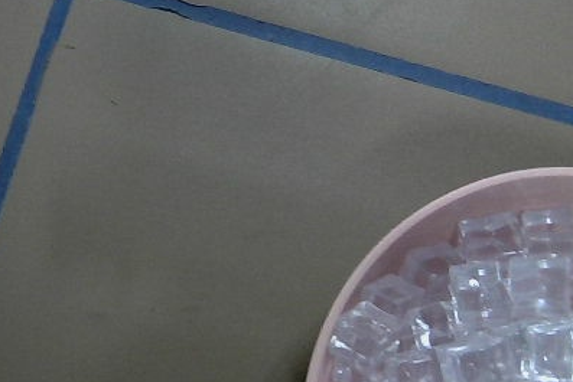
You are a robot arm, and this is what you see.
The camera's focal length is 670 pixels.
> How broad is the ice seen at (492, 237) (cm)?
The ice seen at (492, 237) is roughly 2.6 centimetres across.
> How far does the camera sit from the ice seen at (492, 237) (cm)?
In this image, the depth of the ice seen at (492, 237) is roughly 29.5 centimetres.
